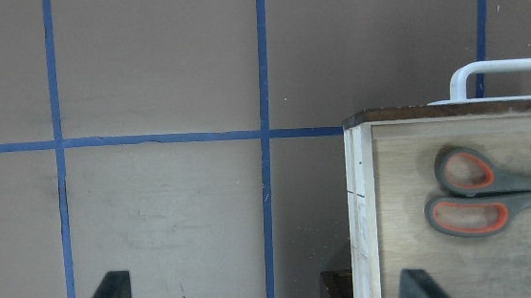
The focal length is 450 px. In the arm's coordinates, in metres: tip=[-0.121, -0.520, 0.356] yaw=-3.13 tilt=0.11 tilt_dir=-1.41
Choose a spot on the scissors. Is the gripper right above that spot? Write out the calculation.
Scissors: at (496, 195)
Going straight down, the gripper lands at: (255, 169)
Offset right in the image ≈ 0.205 m
Offset up in the image ≈ -0.012 m
Image right, in the arm's axes = (cos(yaw), sin(yaw)) = (cos(-3.13), sin(-3.13)) = (-1.000, -0.012)
Image up, in the arm's axes = (-sin(yaw), cos(yaw)) = (0.012, -1.000)
Move = offset right · image right + offset up · image up = 0.205 · (-1.000, -0.012) + (-0.012) · (0.012, -1.000) = (-0.205, 0.010) m
New position = tip + move = (-0.121, -0.520) + (-0.205, 0.010) = (-0.326, -0.510) m
Distance to move = √((-0.205)² + 0.010²) = 0.205 m
Lined up (within 0.02 m)? 0.205 ≥ 0.02, so no
